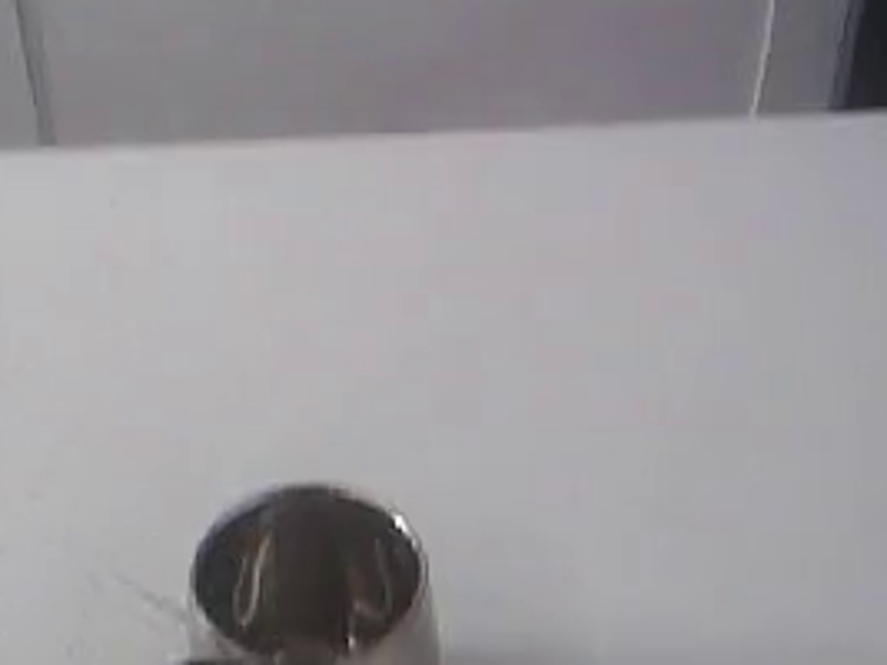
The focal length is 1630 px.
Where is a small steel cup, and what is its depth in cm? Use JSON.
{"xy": [310, 576], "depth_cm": 50.7}
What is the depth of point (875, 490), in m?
0.577
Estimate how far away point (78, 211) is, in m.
0.742
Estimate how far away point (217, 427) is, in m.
0.629
